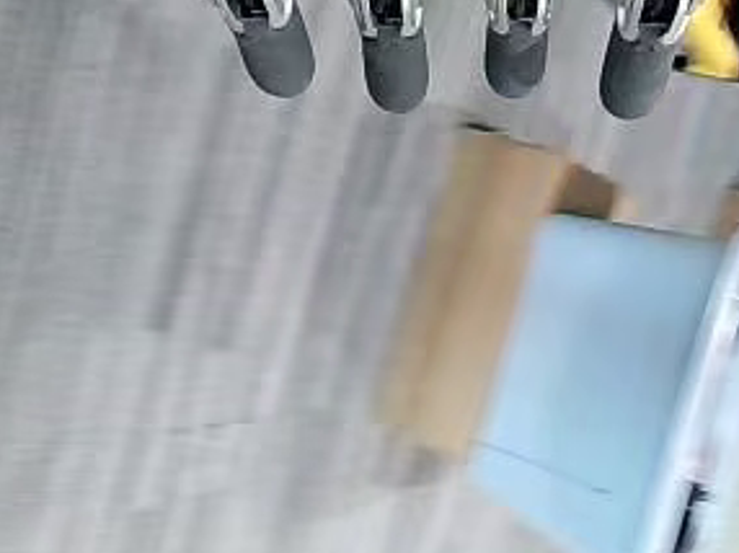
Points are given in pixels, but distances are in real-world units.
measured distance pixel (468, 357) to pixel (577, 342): 14.8 cm.
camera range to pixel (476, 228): 105.0 cm.
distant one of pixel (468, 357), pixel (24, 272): Pixel (468, 357).
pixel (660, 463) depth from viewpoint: 90.0 cm.
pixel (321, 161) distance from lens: 85.6 cm.
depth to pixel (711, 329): 88.2 cm.
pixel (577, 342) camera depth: 98.7 cm.
